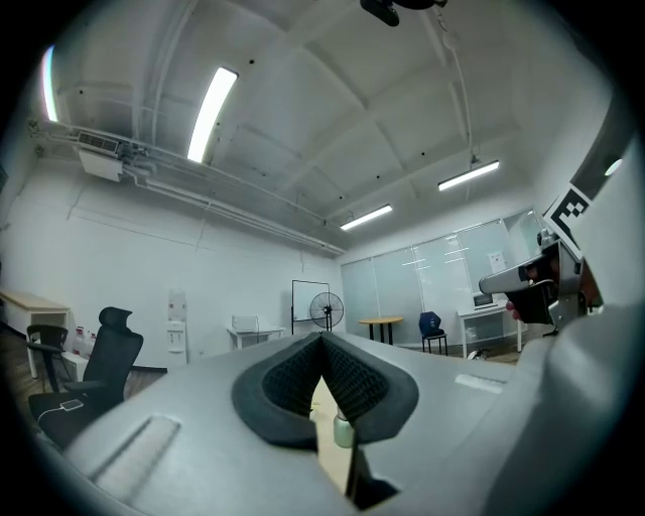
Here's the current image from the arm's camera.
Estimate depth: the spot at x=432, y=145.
Roughly 2.14 m from the viewpoint.
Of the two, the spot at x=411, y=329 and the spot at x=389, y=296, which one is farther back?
The spot at x=389, y=296, I'd say.
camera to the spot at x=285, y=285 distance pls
The spot at x=285, y=285 sits about 3.36 m away.
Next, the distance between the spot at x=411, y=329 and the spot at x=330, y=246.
About 2.86 m apart.
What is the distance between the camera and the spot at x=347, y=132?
Maybe 1.93 m.
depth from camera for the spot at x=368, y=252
Depth: 4.17 m.
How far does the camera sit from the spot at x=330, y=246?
Estimated at 4.09 m.
